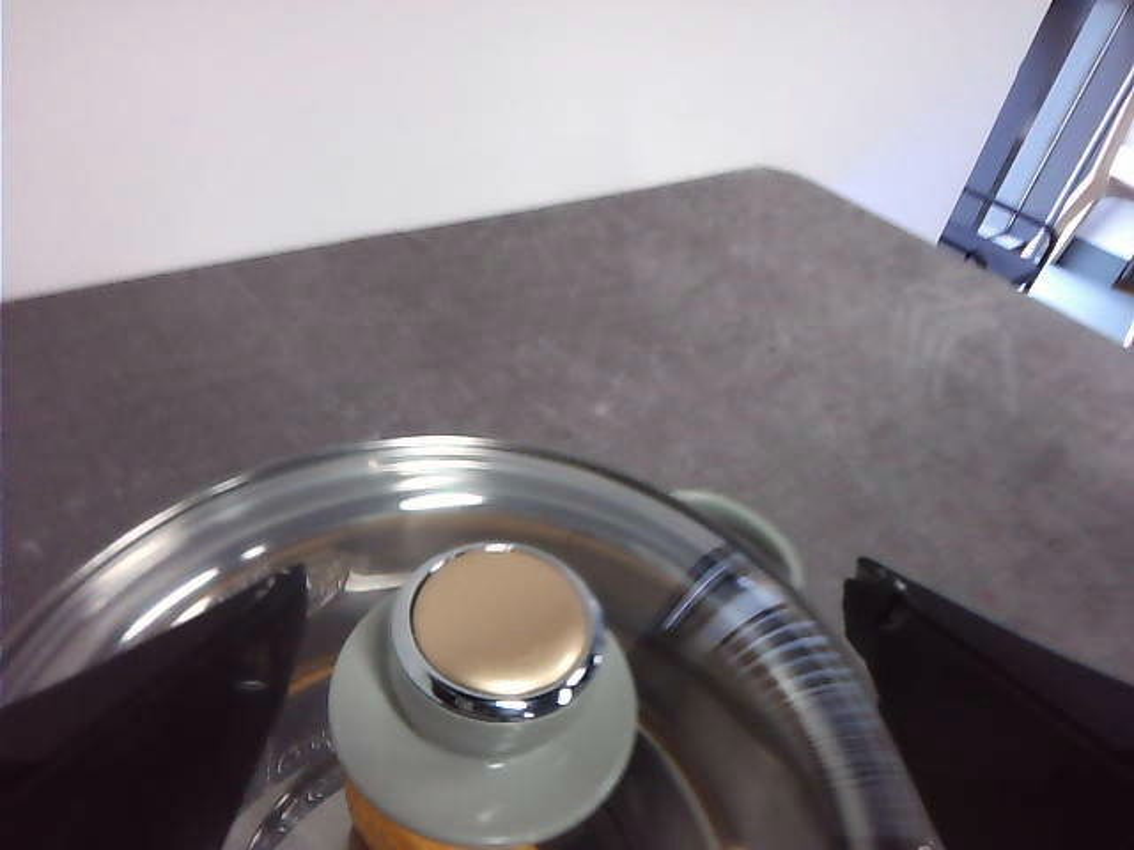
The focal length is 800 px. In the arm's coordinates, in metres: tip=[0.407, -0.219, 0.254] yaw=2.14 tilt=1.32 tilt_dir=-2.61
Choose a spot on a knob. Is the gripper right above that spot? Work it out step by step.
Knob: at (484, 695)
Going straight down, the gripper lands at: (531, 807)
Error right in the image ≈ -0.012 m
Error up in the image ≈ 0.010 m
Image right, in the arm's axes = (cos(yaw), sin(yaw)) = (cos(2.14), sin(2.14)) = (-0.539, 0.842)
Image up, in the arm's axes = (-sin(yaw), cos(yaw)) = (-0.842, -0.539)
Move = error right × image right + error up × image up = -0.012 × (-0.539, 0.842) + 0.010 × (-0.842, -0.539) = (-0.002, -0.015) m
Goal = tip + move = (0.407, -0.219) + (-0.002, -0.015) = (0.405, -0.234) m
Distance to move = √((-0.002)² + (-0.015)²) = 0.015 m
Lined up (within 0.02 m)? 0.015 < 0.02, so yes
